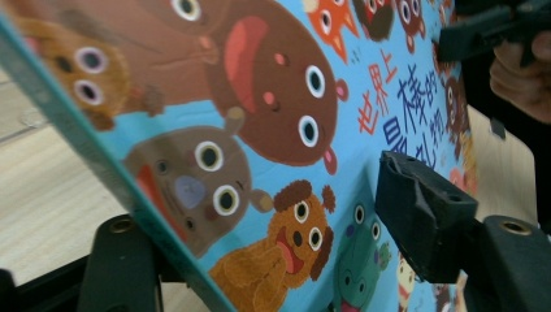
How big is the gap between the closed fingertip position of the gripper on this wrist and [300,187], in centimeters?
3.8

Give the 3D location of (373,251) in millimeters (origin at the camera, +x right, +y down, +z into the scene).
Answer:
(35, 34, 100)

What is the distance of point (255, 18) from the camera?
2.67 inches

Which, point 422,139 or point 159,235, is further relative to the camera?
point 422,139

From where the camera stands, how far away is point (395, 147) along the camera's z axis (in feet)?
0.397

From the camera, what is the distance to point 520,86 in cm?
22.0

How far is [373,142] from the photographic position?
0.102m

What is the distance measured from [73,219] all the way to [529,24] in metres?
0.292

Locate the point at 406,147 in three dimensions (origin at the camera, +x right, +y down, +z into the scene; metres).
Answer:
(0.062, -0.004, 0.134)

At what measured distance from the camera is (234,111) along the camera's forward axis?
0.063 metres

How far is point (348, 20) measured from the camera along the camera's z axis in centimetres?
9.3

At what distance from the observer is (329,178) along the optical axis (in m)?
0.084

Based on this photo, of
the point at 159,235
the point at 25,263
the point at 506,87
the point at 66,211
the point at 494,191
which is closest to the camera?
the point at 159,235

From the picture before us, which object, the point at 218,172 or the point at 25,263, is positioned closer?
the point at 218,172

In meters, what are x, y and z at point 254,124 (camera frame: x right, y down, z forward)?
(-0.005, -0.008, 0.067)

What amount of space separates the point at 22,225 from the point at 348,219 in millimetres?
170

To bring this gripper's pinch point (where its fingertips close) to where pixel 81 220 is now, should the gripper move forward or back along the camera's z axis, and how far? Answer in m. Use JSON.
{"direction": "forward", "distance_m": 0.047}

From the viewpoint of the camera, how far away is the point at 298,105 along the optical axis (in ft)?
0.250

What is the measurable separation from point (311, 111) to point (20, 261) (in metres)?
0.164

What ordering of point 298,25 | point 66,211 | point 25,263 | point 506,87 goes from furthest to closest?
point 506,87
point 66,211
point 25,263
point 298,25

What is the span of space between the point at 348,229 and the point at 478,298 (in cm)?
3.6

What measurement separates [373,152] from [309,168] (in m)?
0.035

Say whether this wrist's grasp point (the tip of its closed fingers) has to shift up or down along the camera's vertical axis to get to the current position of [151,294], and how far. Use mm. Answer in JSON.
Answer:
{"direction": "down", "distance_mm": 17}

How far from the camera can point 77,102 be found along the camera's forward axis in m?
0.045

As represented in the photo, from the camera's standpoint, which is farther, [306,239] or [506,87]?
[506,87]

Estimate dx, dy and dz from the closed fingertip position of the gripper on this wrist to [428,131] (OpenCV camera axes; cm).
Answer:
(8.1, -2.2, 5.3)

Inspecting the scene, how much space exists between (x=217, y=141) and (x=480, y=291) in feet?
0.224
